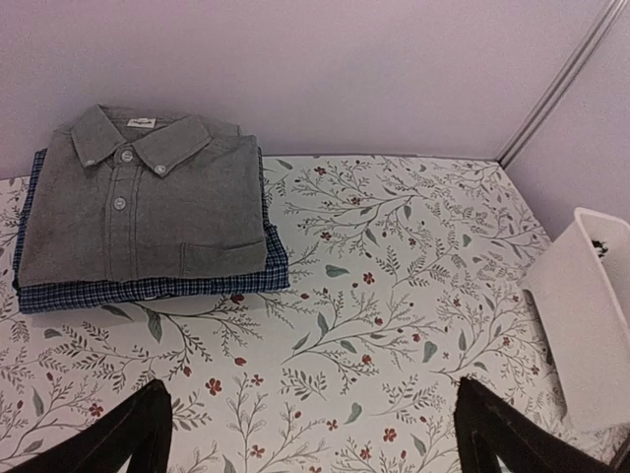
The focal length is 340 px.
Camera-to-pixel x=451, y=324 range? Answer: Roughly 42.4 centimeters.
Camera-to-folded blue fine-checked shirt seen at x=149, y=290 range? Answer: Roughly 28.1 centimeters.
Camera-to-folded grey long sleeve shirt seen at x=149, y=202 range? Answer: Roughly 28.5 centimeters.
Camera-to-basket seen at x=591, y=315 range? Answer: Roughly 34.3 centimeters.
